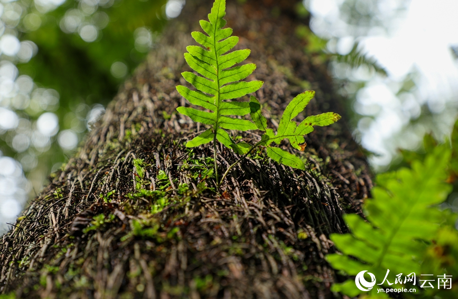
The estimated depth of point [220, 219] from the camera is 8.4 in.
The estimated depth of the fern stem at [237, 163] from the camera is 9.9 in.
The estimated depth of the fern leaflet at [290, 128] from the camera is 9.8 in.
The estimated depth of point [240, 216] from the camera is 8.6 in.
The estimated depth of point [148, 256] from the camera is 7.4 in.
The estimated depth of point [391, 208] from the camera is 7.0 in.
